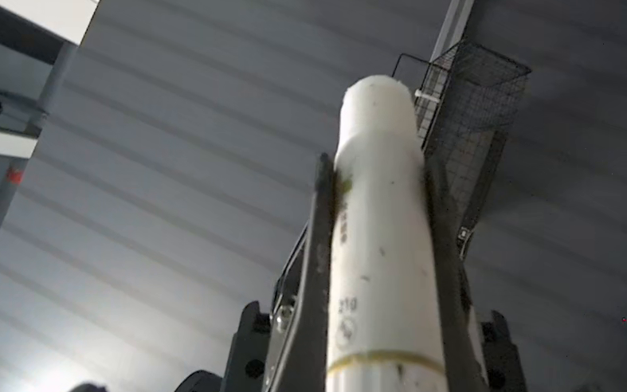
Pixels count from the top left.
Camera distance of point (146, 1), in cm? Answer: It's roughly 84.0 centimetres from the lens.
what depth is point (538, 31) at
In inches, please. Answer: Roughly 28.8 inches from the viewpoint.
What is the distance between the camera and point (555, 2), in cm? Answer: It's 72.8 centimetres away.
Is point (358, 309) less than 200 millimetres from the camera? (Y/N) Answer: Y.
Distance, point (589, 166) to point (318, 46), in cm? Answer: About 41.3 centimetres, straight-line.
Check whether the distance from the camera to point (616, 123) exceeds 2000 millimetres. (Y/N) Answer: N.
